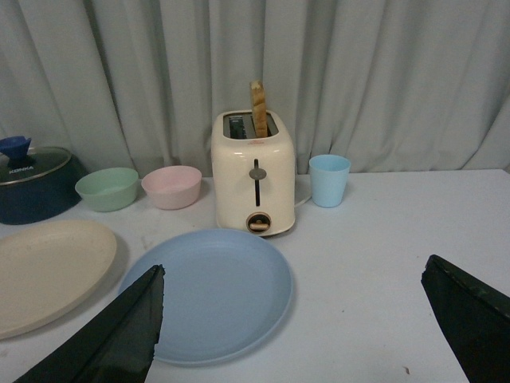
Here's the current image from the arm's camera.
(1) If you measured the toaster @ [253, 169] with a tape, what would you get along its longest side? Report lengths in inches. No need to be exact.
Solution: 8 inches
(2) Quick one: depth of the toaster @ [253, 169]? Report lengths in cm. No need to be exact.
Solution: 46 centimeters
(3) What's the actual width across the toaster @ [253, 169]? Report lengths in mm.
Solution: 126 millimeters
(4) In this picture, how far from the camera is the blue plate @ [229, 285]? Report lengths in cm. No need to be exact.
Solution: 44 centimeters
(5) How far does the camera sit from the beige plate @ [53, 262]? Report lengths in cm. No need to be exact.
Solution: 49 centimeters
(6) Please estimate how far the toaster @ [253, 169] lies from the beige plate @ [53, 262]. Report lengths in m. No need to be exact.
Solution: 0.34 meters
